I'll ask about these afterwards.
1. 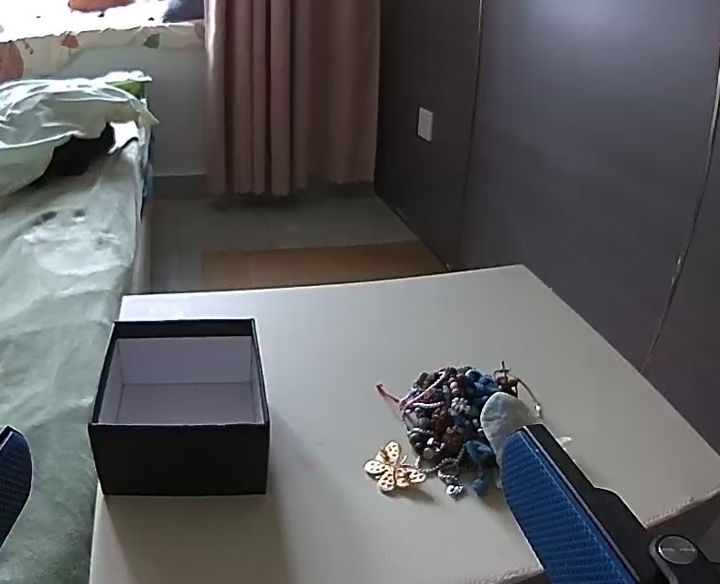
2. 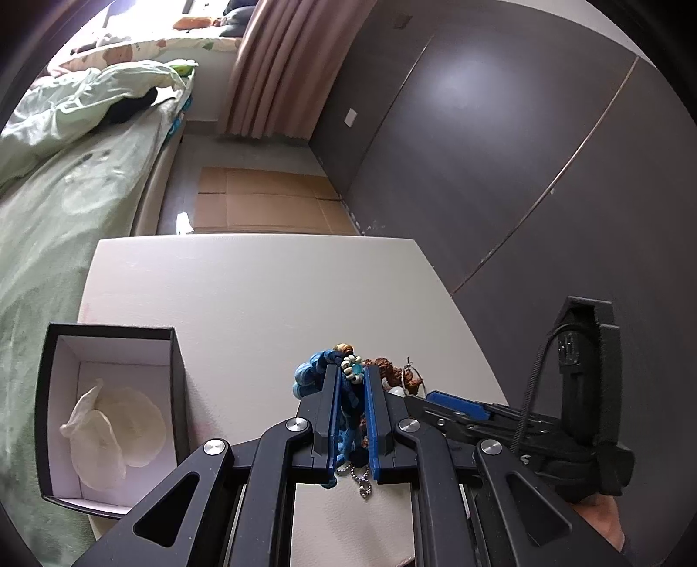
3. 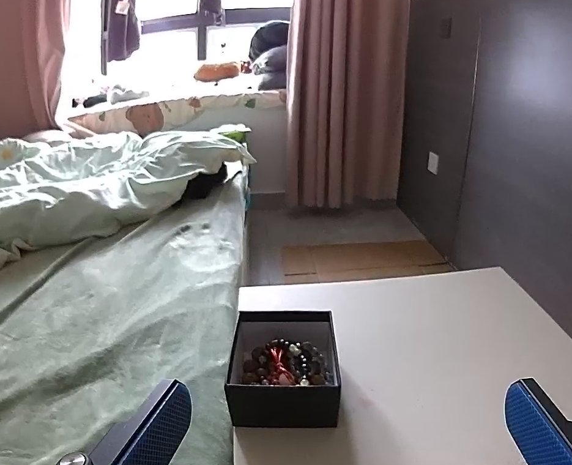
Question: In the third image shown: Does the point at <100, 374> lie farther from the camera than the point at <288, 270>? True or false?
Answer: False.

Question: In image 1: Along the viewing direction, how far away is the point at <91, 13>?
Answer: 1.97 m.

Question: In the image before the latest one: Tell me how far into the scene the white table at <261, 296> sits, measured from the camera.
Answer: 0.24 m.

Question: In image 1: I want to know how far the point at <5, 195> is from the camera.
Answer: 0.72 m.

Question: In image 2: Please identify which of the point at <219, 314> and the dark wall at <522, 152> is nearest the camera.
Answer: The point at <219, 314>.

